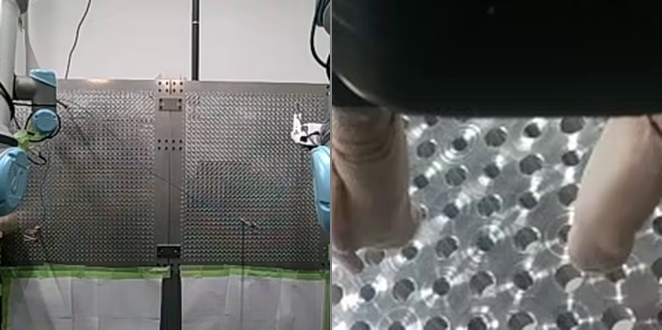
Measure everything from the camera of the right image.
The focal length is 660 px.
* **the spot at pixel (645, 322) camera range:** 183 millimetres
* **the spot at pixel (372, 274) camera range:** 227 millimetres
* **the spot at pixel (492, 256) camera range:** 213 millimetres
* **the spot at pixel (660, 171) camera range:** 132 millimetres
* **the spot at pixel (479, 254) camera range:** 215 millimetres
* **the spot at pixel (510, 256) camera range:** 210 millimetres
